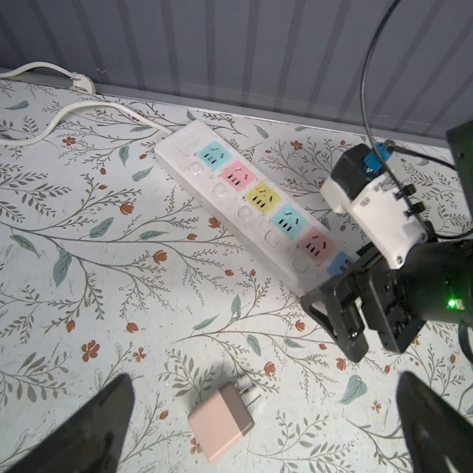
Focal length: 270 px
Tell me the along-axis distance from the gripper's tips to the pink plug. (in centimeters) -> 7.3
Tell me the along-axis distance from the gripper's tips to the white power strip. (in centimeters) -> 24.6
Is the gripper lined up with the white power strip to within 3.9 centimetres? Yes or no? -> Yes.
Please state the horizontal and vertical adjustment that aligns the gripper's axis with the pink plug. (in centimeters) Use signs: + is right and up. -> -3.5, -14.2
